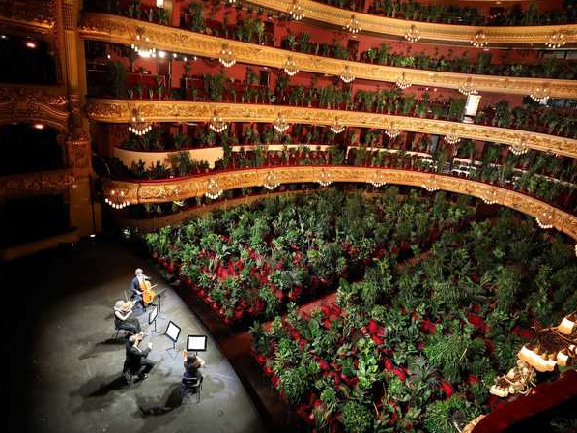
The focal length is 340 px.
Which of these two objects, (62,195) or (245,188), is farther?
(245,188)

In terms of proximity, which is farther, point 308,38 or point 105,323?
point 308,38

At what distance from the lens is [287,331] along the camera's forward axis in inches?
453

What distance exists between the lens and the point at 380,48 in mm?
23070

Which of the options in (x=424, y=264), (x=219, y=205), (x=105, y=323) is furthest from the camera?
(x=219, y=205)

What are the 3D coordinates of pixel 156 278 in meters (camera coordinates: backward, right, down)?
(-13.86, -5.30, 2.48)

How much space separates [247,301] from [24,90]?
1136cm

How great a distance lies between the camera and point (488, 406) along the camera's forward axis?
378 inches

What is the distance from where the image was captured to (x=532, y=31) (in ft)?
63.5

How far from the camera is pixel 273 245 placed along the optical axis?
16758 millimetres

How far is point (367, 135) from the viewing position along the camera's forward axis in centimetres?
2499

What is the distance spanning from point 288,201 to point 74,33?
1307 cm

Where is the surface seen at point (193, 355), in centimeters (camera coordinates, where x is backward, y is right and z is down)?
(-978, -265, 387)

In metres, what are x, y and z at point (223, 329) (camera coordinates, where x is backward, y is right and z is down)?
(-12.02, -2.24, 3.87)

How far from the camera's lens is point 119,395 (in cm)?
894

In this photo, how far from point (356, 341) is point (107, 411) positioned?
24.7 ft

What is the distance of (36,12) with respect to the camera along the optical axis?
1207 cm

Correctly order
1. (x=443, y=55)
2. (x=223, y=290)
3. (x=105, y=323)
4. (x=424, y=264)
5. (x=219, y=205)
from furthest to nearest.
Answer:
1. (x=443, y=55)
2. (x=219, y=205)
3. (x=424, y=264)
4. (x=223, y=290)
5. (x=105, y=323)

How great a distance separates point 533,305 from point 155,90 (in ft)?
60.3

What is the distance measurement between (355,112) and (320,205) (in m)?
7.12

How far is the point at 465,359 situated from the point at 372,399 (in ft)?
10.7

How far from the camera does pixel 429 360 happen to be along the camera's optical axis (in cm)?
1071
